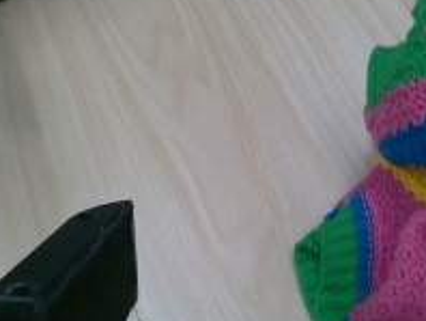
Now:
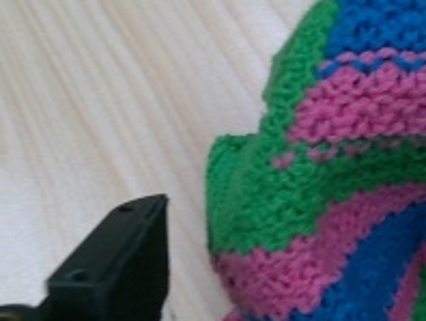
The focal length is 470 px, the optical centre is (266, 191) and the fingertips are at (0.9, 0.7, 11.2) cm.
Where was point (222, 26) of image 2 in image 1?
[360, 5]
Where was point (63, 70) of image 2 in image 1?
[249, 31]
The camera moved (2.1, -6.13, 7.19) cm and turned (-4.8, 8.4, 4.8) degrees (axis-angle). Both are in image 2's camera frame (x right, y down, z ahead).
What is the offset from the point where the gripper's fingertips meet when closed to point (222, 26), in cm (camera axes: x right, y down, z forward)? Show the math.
Match in image 1: (360, 5)
Lens distortion: small
Corrected for the turn = (360, 5) rotated by (4.8, -8.4, -4.8) degrees = (274, -43)
Disparity in y = -43 - 26 = -69 px
Pixels from centre = -43 - 191 = -234 px
Depth = (focal length * move down - pixels from centre * move ahead) / disparity = (470 * (-6.13) - (-234) * 7.19) / (-69) = (-2881.1 - (-1682.46)) / (-69) = -1198.64 / (-69) = 17.4 cm
Right of the camera = (x - centre x) * depth / focal length = (222 - 266) * 17.4 / 470 = -1.6 cm
Down from the camera = (y - centre y) * depth / focal length = (26 - 191) * 17.4 / 470 = -6.1 cm
From the fingertips = (right, down, depth) - fingertips = (-1.6, -6.1, 17.4) - (0.9, 0.7, 11.2) = (-2.5, -6.8, 6.2) cm
Between the fingers? no
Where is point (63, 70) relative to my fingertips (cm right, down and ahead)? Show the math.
Match in image 1: (249, 31)
Lens distortion: small
Corrected for the turn = (249, 31) rotated by (4.8, -8.4, -4.8) degrees = (162, -13)
Disparity in x = 162 - 63 = 99 px
Pixels from centre = 162 - 266 = -104 px
Depth = (focal length * move right - pixels from centre * move ahead) / disparity = (470 * 2.1 - (-104) * 7.19) / 99 = (987 - (-747.76)) / 99 = 1734.76 / 99 = 17.5 cm
Right of the camera = (x - centre x) * depth / focal length = (63 - 266) * 17.5 / 470 = -7.6 cm
Down from the camera = (y - centre y) * depth / focal length = (70 - 191) * 17.5 / 470 = -4.5 cm
From the fingertips = (right, down, depth) - fingertips = (-7.6, -4.5, 17.5) - (0.9, 0.7, 11.2) = (-8.5, -5.2, 6.3) cm
Between the fingers? no
